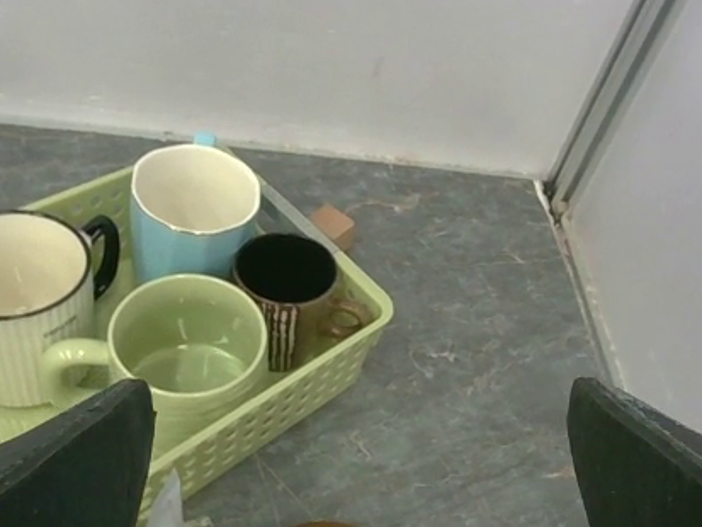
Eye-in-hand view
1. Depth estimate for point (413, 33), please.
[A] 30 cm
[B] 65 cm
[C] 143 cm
B
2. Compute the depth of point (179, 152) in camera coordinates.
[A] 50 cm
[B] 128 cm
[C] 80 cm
A
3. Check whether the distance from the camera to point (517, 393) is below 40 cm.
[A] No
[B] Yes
A
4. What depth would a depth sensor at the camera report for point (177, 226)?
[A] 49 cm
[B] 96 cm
A
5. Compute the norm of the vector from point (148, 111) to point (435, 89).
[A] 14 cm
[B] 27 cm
B
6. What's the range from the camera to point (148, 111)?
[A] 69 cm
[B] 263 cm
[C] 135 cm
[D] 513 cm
A
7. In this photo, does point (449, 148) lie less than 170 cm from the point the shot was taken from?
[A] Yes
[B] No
A
